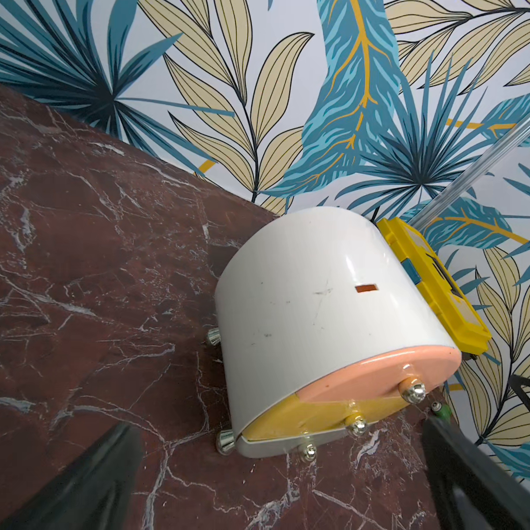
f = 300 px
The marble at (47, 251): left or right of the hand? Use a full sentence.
To grasp the marble at (47, 251), the jaws have to slide left.
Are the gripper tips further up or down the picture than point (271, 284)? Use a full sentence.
In the picture, the gripper tips appear further down.
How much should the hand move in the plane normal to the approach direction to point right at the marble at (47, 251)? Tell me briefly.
You'd move 11.1 inches to the left and 2.4 inches down.
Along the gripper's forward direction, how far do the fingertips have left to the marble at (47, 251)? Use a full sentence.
The fingertips would come level with the marble at (47, 251) after a forward move of 10.4 inches.
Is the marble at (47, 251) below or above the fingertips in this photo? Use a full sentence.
The marble at (47, 251) appears above the fingertips in the photo.
